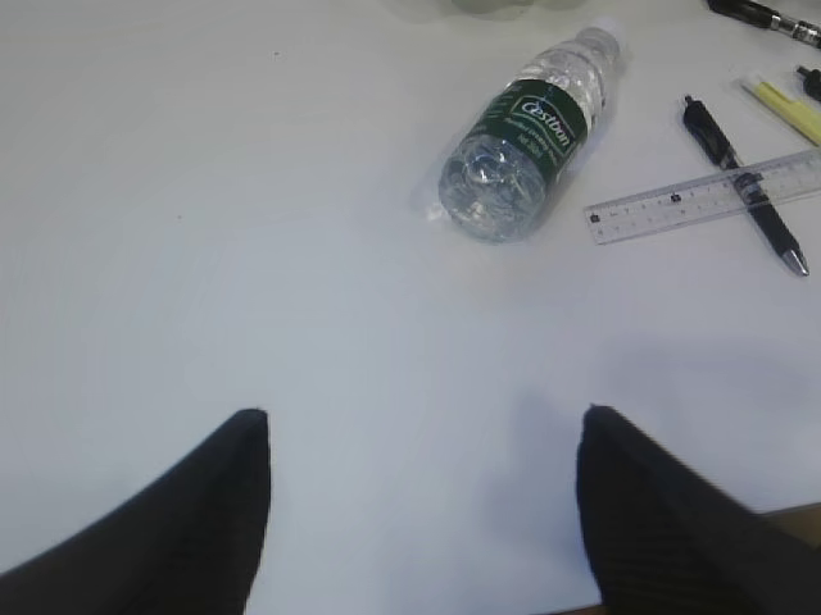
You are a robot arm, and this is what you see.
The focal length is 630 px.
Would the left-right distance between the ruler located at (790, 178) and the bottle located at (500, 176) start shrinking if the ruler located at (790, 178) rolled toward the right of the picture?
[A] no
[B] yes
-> A
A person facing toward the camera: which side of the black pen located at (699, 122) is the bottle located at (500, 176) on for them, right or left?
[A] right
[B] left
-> A
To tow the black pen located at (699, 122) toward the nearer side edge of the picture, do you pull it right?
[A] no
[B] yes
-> B
